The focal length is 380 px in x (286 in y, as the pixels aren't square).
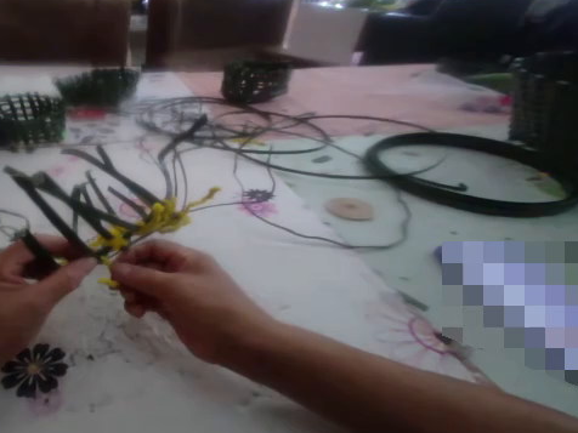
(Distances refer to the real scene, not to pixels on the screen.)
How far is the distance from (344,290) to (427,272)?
10.9cm

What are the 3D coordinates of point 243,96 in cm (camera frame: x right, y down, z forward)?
(-9.6, -37.2, 88.5)

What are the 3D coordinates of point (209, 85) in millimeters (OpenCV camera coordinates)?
(-194, -462, 977)

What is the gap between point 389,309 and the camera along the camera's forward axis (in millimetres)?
415

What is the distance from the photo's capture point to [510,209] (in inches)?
25.09

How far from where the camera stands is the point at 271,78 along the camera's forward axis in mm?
895

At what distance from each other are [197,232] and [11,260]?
243mm

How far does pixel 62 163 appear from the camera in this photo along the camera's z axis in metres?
0.53

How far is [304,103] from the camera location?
94.3 cm

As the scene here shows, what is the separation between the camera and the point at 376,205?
1.903 ft

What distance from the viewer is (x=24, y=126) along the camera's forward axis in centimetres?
55.3

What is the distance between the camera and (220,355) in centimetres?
25.7

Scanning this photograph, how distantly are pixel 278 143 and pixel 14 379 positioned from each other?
1.975 ft

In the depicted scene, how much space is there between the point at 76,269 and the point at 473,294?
41.4cm

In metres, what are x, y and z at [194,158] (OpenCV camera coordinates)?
(-0.143, -0.123, 0.596)

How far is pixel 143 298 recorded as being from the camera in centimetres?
27.3
